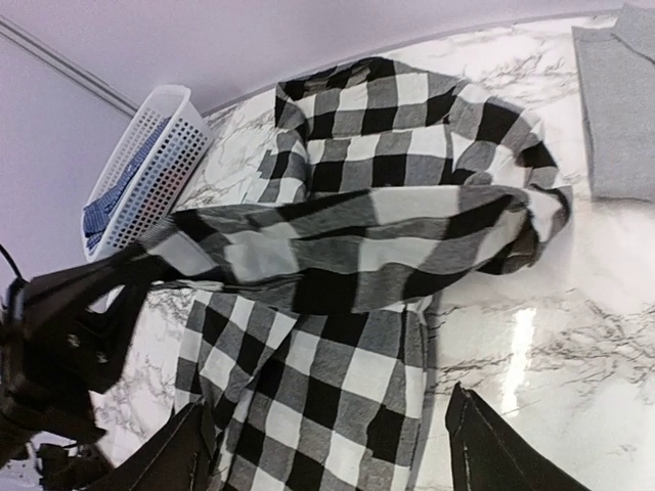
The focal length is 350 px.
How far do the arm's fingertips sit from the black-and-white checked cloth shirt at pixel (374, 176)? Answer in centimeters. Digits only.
30.1
